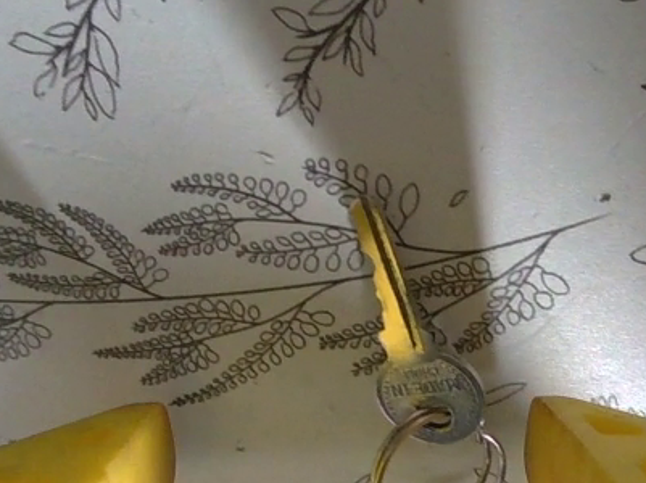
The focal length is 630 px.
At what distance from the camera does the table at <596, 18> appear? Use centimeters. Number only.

7.7

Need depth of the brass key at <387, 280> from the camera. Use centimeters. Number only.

8.9

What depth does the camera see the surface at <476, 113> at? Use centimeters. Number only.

8.2

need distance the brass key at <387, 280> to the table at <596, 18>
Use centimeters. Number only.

4.4

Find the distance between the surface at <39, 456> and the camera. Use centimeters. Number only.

7.8

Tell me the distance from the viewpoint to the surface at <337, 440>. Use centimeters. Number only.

10.1

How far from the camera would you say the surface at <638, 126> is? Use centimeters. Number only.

8.2

